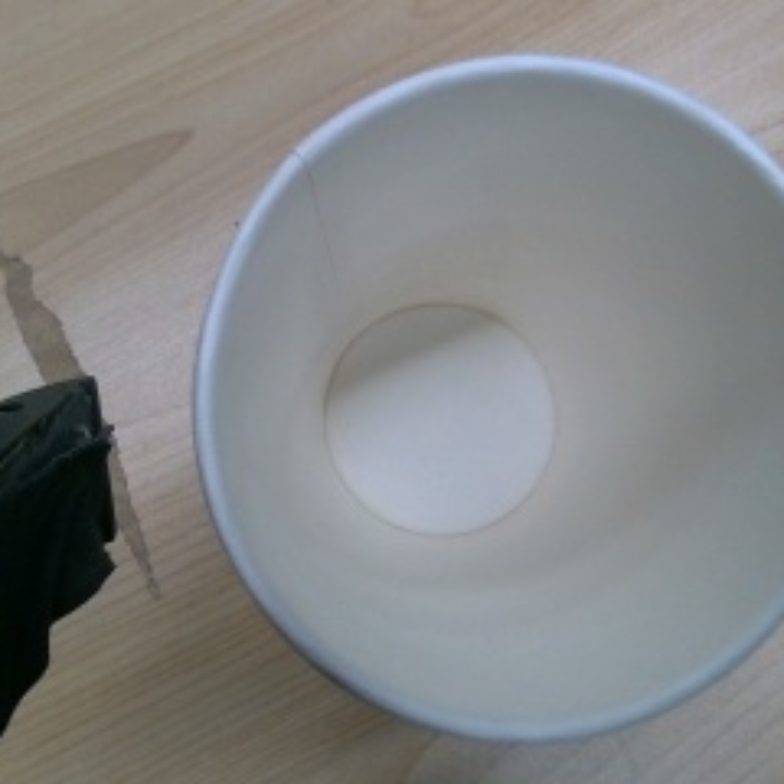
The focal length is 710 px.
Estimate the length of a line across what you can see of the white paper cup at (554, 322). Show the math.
Physical size ~ 7.4 cm
Endpoints: (422, 718), (636, 77)
Size in the image = sqrt((636 - 422)**2 + (718 - 77)**2) = 676 px
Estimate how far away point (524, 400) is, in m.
0.168
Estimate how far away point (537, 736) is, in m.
0.073
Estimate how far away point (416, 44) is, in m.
0.177
